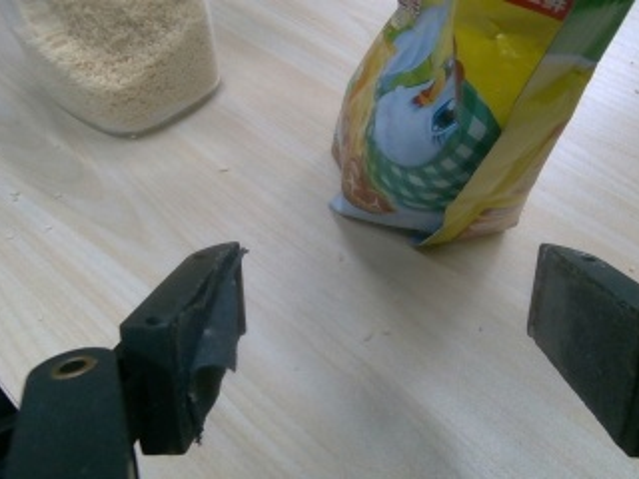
Q1. Kindly provide the distance between pixel column 524, row 122 and the container located at column 118, row 60. (Unit: cm) A rough figure will do. Answer "n/a" if you can't see it.
A1. Approx. 17 cm

Q2. What's the spatial distance between pixel column 598, row 180 and pixel column 456, row 280, in cm? A rough figure will do.
A2. Approx. 10 cm

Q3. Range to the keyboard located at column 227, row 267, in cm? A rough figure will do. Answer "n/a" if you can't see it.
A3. n/a

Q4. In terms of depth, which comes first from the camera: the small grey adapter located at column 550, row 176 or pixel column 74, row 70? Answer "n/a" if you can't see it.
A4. n/a

Q5. How far does pixel column 304, row 308 lie from the point of view of this shot, in cm? A rough figure will do.
A5. Approx. 16 cm

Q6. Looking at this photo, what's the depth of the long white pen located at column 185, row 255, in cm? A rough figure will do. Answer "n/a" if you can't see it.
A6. n/a

